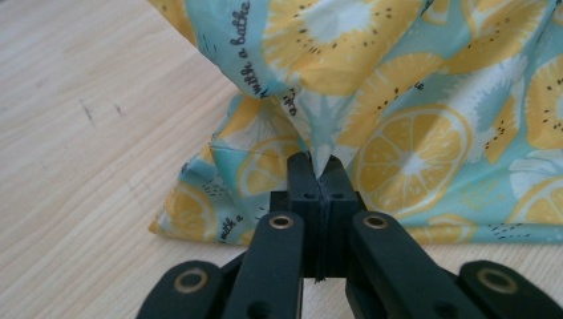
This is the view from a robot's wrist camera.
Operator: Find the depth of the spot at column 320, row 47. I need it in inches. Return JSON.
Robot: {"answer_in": 3.4}
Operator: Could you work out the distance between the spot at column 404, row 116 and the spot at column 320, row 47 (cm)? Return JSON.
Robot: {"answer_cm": 7.5}
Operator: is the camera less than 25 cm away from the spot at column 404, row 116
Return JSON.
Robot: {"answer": true}
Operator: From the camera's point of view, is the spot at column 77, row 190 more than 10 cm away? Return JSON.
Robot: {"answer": true}
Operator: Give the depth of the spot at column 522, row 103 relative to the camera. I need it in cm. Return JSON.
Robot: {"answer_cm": 14.5}
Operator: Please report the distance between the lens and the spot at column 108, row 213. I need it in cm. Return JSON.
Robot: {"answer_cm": 17.3}
